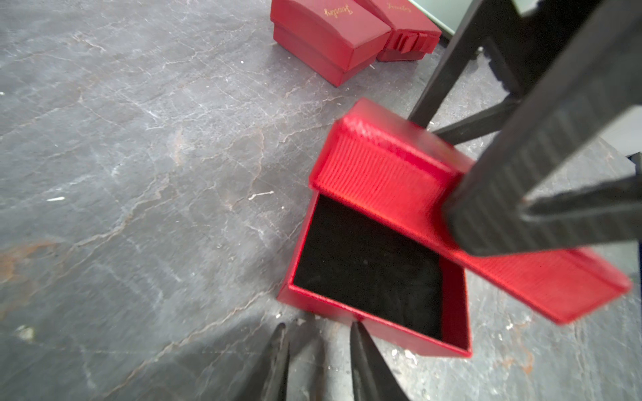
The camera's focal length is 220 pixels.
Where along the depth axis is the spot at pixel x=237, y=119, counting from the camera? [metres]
0.158
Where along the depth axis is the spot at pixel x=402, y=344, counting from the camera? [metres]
0.110
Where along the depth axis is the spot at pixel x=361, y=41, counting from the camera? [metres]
0.187
